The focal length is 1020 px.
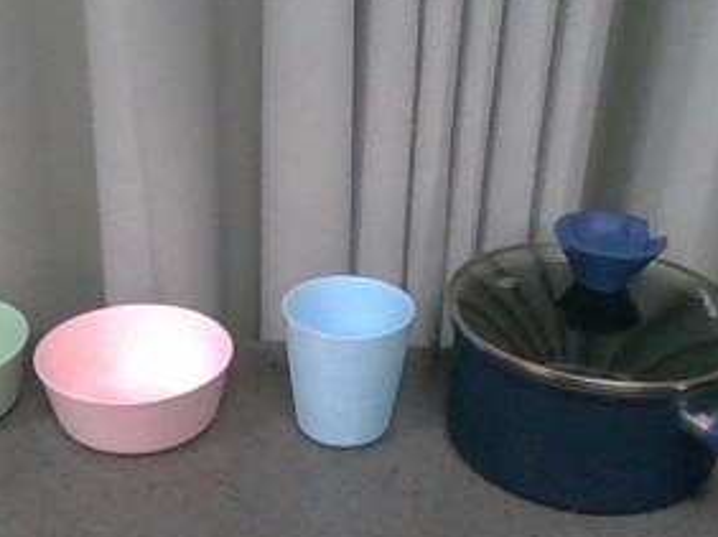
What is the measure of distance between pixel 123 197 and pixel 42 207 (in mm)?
76

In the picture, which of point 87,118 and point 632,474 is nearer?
point 632,474

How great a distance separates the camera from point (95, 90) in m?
0.616

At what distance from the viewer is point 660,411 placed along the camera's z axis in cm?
50.8

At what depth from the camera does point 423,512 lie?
0.533 meters

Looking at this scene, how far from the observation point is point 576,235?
55.6cm

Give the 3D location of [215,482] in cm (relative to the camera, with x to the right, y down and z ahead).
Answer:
(-7.9, 11.8, 54.6)

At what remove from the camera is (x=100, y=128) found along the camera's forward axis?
2.055 ft

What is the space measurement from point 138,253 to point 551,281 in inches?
10.30

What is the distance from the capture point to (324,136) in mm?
626

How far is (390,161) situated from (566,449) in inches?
8.40

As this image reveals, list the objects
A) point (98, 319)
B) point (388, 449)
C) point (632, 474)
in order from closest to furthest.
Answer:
1. point (632, 474)
2. point (388, 449)
3. point (98, 319)

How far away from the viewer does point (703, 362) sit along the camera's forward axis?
1.711ft

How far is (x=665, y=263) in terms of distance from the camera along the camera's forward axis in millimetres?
623

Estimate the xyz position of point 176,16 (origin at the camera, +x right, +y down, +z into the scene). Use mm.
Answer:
(-106, -146, 597)

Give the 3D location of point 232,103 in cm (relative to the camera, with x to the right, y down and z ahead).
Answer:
(-8.1, -10.4, 65.2)

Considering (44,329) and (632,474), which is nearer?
(632,474)

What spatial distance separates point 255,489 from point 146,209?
0.201m

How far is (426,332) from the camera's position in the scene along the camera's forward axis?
691mm

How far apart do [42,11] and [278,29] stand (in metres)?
0.153

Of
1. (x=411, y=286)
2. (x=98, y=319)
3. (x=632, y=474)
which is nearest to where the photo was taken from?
(x=632, y=474)

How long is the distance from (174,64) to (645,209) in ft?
1.022

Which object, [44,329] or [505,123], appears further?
[44,329]
